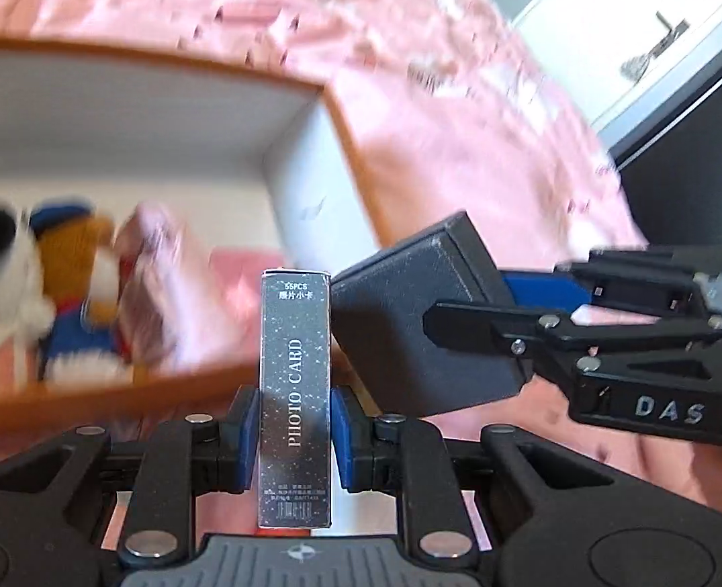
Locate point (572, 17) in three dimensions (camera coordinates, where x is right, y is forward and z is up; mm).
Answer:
(1065, 1997, 1305)

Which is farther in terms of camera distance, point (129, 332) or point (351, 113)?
point (351, 113)

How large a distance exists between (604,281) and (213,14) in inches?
19.62

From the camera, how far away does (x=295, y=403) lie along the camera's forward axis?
138 millimetres

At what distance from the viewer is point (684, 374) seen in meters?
0.12

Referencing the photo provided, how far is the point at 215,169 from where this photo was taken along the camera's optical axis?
0.40m

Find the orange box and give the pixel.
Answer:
[138,58]

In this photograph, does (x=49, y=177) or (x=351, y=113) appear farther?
(x=351, y=113)

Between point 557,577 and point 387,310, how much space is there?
0.14 m

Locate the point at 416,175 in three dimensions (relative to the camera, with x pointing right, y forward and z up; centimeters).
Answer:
(5.2, 45.0, 10.8)

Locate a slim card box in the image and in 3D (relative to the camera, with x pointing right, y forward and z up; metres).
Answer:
[295,393], at (-0.018, 0.139, -0.028)

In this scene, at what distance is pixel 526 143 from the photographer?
2.532ft

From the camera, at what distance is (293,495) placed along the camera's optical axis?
12.9 cm

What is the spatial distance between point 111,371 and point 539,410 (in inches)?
11.97

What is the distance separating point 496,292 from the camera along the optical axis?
0.18 m

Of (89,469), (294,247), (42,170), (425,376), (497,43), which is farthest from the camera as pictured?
(497,43)

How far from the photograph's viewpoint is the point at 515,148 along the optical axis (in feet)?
1.88

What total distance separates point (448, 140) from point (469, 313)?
0.34m

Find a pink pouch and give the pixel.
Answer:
(158, 293)

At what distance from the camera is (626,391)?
0.400 feet

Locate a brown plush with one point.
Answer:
(75,293)
